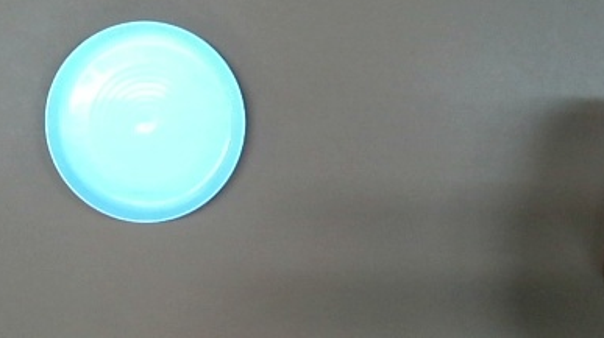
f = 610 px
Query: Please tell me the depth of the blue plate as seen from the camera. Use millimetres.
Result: 569 mm.
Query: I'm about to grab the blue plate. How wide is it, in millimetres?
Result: 184 mm.
